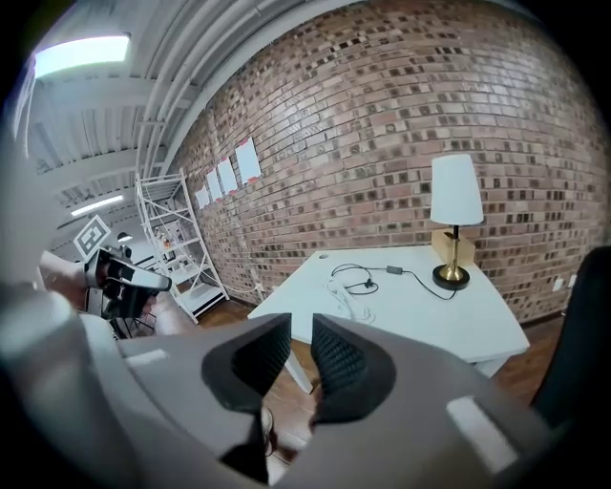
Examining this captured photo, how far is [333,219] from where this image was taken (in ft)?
2.69

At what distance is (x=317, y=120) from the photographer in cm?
65.1

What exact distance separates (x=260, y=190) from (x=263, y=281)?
0.85m

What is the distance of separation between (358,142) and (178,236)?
256.6 cm

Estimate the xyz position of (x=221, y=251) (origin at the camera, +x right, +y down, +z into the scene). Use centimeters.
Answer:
(-97.6, 10.8, 159.7)

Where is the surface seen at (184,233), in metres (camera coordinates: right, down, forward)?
(-2.057, -0.158, 2.090)

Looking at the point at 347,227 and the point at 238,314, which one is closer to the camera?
the point at 347,227

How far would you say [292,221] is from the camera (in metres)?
0.96

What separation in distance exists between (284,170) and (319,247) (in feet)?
1.79

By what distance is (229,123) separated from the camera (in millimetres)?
919

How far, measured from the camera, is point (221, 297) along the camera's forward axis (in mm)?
1922

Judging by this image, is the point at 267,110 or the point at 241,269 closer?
the point at 267,110

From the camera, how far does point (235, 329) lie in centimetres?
7.2

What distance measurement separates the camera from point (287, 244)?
1.05 metres

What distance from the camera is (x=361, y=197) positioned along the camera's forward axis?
27.65 inches

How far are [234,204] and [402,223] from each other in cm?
127.0

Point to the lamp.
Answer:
(454, 206)
